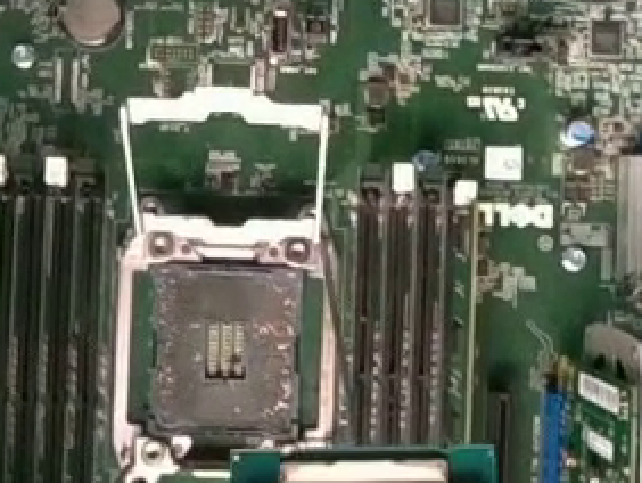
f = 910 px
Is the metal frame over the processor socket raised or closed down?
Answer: The metal frame is raised open.
Where along the depth axis is the spot at 226,7, counting from the camera? No need to be exact.
Answer: ~31 centimeters.
The spot at 504,267 closer than 70 centimeters to the lens? Yes or no?
Answer: Yes.
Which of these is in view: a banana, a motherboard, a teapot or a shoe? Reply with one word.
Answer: Motherboard
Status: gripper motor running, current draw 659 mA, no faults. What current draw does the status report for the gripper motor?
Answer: 659 mA
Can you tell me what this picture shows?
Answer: It shows a green computer circuit board from above, with a square processor socket flanked by rows of dark memory slots.
Please tell me the depth of the open socket located at 219,351 as seen from the camera. No need to be exact.
Answer: ~31 centimeters.
Less than 20 centimeters between the lens and the spot at 376,379? Yes or no?
Answer: No.
